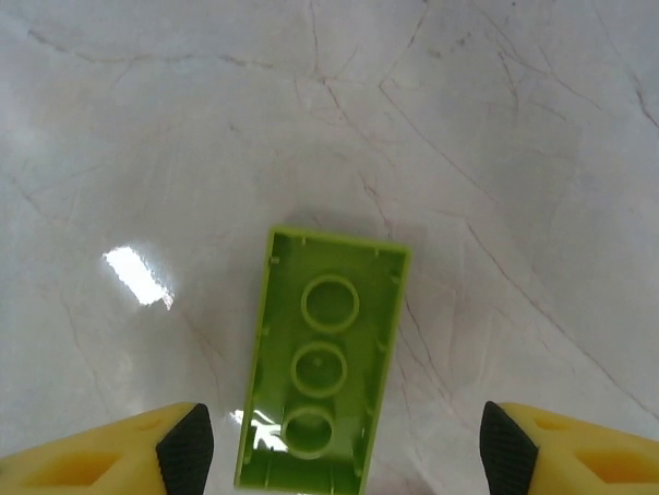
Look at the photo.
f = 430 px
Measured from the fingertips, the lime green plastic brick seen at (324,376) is 1.2 centimeters away.
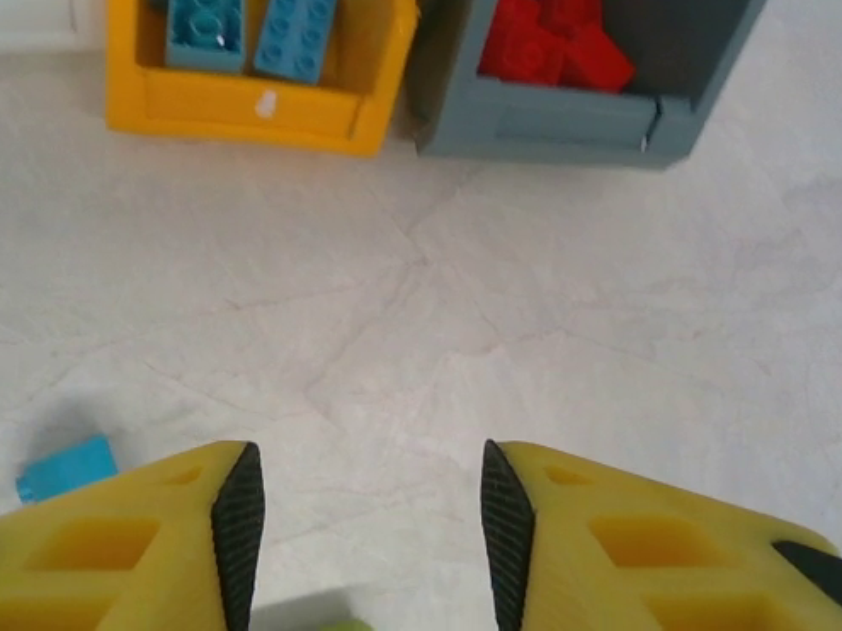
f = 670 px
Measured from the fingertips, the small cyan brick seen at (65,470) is 18.3 centimeters away.
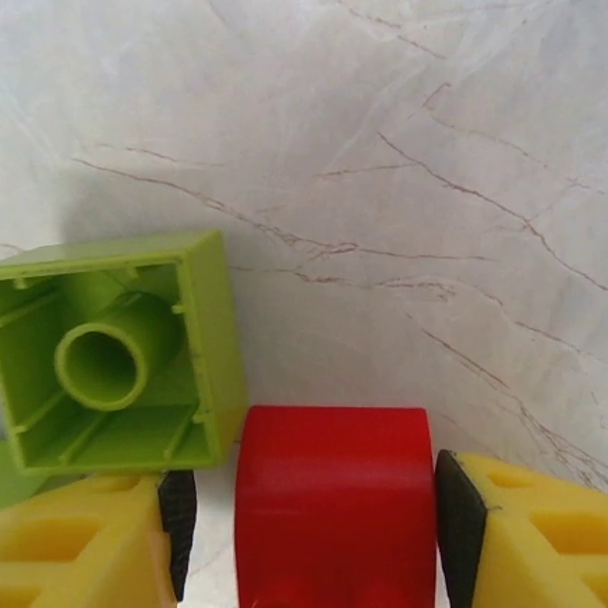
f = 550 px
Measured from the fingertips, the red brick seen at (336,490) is 1.1 centimeters away.
